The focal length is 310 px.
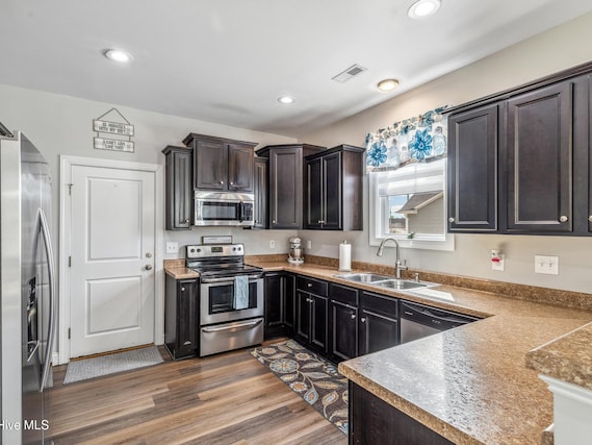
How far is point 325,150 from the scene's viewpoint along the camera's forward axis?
3.74m

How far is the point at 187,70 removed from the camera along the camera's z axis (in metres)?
2.69

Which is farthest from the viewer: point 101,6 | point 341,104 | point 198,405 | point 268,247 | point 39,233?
point 268,247

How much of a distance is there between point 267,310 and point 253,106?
7.84 ft

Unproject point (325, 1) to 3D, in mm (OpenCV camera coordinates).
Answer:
(176, -1341, 1892)

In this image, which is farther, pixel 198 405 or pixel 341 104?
pixel 341 104

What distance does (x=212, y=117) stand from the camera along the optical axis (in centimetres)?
386

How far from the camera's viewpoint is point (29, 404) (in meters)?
1.38

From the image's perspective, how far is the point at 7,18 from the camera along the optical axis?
6.53ft

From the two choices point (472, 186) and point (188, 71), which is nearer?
point (472, 186)

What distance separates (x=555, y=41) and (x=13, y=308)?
3470 millimetres

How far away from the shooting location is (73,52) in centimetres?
240

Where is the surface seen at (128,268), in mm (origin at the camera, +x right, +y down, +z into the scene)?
(-1913, 522, 3489)

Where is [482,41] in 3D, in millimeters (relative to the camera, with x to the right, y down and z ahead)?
(1362, -1326, 2314)

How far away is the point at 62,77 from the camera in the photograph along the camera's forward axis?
2.80 metres

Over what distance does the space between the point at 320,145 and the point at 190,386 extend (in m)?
3.26

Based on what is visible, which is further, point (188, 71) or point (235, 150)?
point (235, 150)

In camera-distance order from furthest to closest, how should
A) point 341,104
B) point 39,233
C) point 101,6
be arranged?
1. point 341,104
2. point 101,6
3. point 39,233

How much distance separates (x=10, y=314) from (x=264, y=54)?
7.55 ft

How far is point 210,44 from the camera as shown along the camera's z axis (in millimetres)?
2308

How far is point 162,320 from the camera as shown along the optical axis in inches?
145

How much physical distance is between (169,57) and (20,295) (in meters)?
2.04

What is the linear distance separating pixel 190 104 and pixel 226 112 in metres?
0.42
